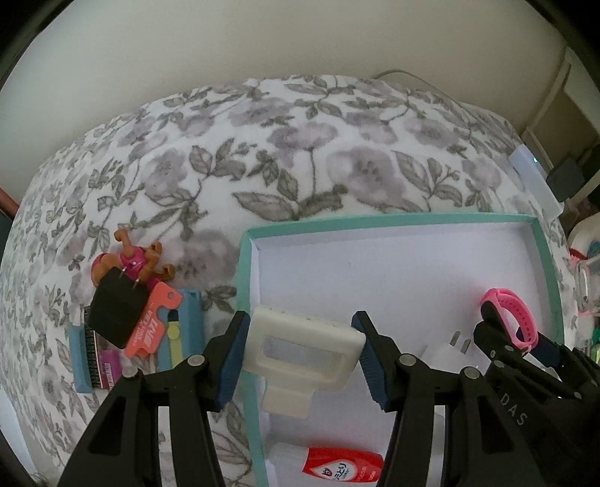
The spot at pixel (x=356, y=360) sits 9.3 centimeters from the camera.
The distance of the spot at pixel (x=476, y=150) from the spot at pixel (x=366, y=120) is about 15.1 centimeters.
From the lens, the spot at pixel (x=267, y=132) is about 21.6 centimeters away.
As the crow flies, the spot at pixel (x=184, y=368) to the spot at pixel (x=171, y=91) is 45.2 centimeters.
The distance from the camera to the spot at pixel (x=476, y=150) is 20.5 centimeters.
